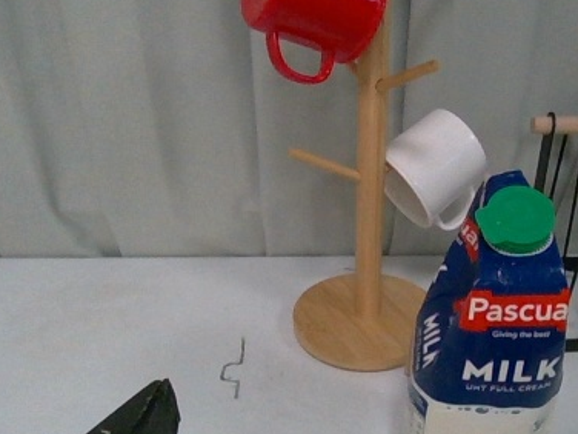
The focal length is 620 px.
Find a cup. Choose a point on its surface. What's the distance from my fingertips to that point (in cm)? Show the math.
Where the fingertips would meet: at (415, 386), depth ≈ 10.2 cm
Cup: at (438, 162), depth ≈ 45.6 cm
Ahead = object depth − fingertip depth = 45.6 − 10.2 = 35.4 cm
Right of the fingertips ≈ 4.9 cm
Down from the fingertips ≈ -9.2 cm
Total distance = √(ahead² + right² + down²) = √(35.4² + 4.9² + (-9.2)²) = 36.9 cm
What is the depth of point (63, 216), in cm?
58.5
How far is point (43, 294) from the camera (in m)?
0.571
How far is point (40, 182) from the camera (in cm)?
55.2
